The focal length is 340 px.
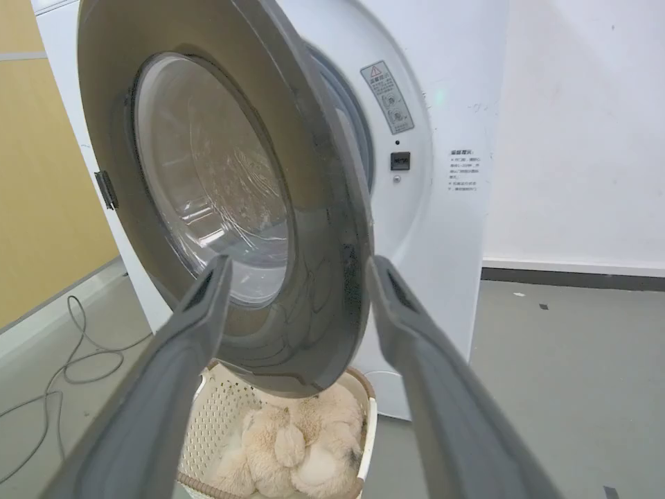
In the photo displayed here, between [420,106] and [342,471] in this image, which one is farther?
[342,471]

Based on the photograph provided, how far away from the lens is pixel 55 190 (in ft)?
3.127

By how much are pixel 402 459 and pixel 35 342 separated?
1.065 metres

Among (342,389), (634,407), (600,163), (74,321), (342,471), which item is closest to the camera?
(342,471)

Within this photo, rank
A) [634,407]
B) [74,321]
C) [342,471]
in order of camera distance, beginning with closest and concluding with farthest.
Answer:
[342,471] → [634,407] → [74,321]

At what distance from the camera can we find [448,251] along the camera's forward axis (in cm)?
43.9

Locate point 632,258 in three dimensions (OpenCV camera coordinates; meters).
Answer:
(0.726, 0.021, 0.880)

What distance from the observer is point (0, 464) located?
57.5 centimetres

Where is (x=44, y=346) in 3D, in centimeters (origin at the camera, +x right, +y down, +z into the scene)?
(-84.9, 28.8, 89.3)

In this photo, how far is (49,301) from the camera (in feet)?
3.173

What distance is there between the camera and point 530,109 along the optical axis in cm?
78.4

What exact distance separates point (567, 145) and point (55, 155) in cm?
138.9

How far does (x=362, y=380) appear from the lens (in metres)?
0.542

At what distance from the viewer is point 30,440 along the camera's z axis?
24.57 inches

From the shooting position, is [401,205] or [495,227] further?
[495,227]

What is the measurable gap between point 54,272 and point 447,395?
1285 millimetres

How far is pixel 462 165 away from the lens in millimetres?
387

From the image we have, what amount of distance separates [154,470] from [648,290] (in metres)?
1.186

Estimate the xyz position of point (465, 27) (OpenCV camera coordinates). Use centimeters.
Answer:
(12.6, -21.0, 32.9)

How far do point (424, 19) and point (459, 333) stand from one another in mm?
385

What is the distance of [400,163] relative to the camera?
1.379 ft

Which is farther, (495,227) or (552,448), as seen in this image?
(495,227)

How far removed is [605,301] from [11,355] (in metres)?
1.617
